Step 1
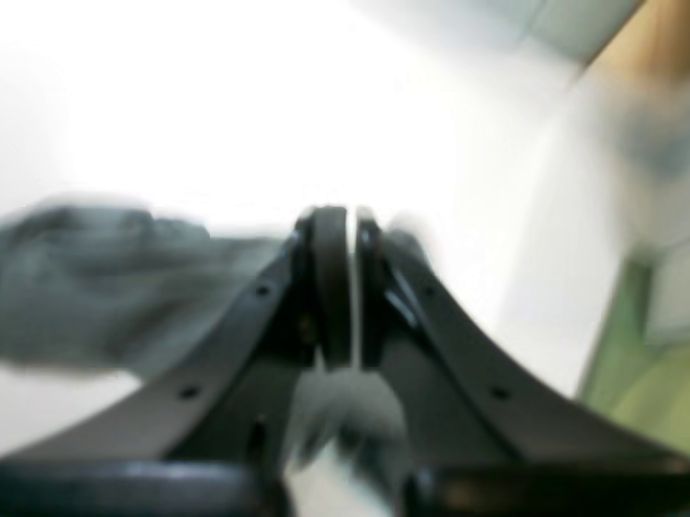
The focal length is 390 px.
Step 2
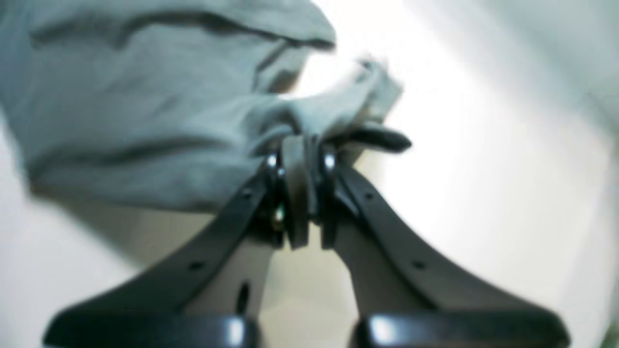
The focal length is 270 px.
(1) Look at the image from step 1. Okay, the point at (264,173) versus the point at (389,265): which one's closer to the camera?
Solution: The point at (389,265).
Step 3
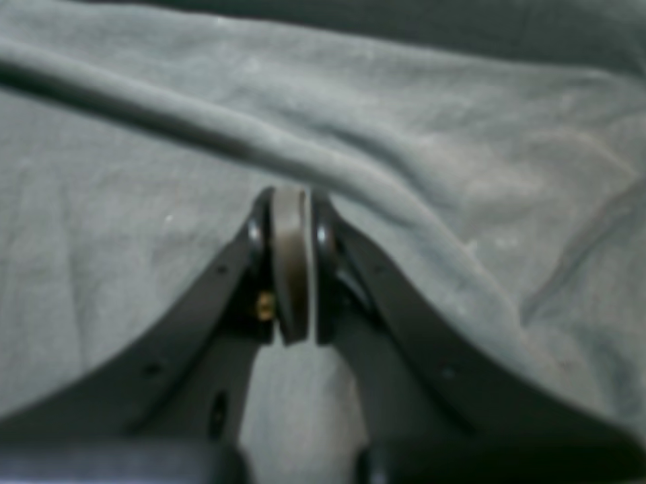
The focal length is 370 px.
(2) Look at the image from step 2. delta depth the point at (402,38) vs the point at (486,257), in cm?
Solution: 5.1 cm.
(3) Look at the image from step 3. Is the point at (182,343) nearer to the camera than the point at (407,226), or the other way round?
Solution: The point at (182,343).
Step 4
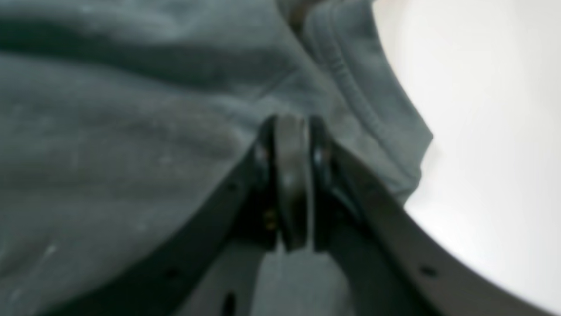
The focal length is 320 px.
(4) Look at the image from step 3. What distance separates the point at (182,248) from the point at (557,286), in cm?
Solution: 15.7 cm.
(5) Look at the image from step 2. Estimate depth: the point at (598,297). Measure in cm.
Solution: 35.1 cm.
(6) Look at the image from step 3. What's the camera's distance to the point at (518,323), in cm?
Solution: 15.3 cm.
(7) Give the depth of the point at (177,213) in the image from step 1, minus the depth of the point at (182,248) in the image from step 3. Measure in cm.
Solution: 23.0 cm.
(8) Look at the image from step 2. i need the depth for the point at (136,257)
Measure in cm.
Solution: 24.0 cm.
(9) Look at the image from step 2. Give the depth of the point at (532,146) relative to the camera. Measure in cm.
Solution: 38.4 cm.
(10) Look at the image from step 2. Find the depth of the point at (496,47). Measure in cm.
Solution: 41.6 cm.
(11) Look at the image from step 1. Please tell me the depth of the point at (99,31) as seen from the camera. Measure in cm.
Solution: 42.8 cm.
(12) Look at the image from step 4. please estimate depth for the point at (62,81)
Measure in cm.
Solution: 14.6 cm.
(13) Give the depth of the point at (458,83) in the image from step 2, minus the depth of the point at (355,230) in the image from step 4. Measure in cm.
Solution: 30.1 cm.
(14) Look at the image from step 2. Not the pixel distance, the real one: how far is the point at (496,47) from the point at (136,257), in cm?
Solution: 56.0 cm.
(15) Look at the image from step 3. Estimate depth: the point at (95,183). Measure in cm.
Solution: 15.3 cm.
